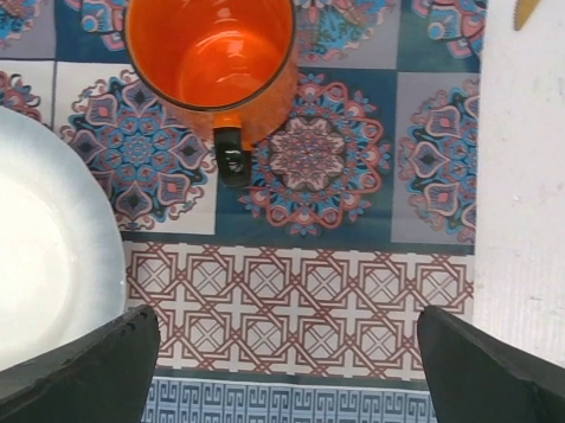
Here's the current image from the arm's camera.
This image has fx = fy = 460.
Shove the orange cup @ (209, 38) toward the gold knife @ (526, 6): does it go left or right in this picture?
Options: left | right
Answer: right
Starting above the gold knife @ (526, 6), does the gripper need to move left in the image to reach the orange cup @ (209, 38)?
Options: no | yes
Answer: yes
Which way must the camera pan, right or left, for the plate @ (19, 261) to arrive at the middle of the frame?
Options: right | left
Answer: left
